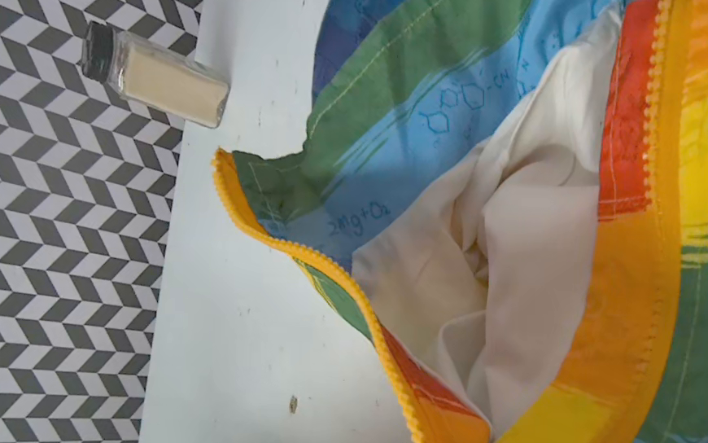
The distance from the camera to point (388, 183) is 264 millimetres.
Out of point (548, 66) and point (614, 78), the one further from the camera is point (548, 66).
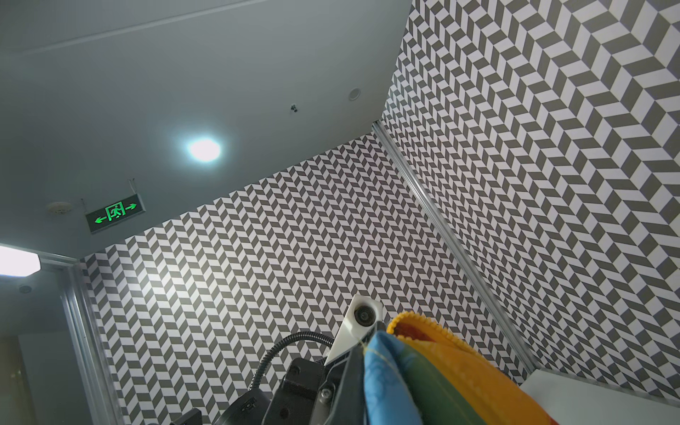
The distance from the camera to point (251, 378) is 621 millimetres.
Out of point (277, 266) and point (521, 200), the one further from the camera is point (277, 266).
